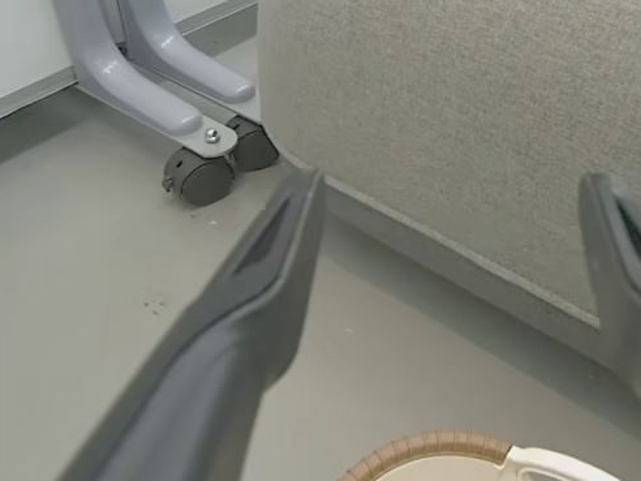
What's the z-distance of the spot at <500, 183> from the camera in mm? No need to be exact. 410 mm
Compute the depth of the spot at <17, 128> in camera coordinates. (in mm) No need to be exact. 784 mm
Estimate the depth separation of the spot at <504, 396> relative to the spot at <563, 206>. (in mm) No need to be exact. 147 mm
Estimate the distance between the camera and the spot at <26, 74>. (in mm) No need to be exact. 693 mm
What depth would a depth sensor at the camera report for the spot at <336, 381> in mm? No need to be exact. 549 mm
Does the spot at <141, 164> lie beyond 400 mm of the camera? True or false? true
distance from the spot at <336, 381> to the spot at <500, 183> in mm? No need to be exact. 234 mm
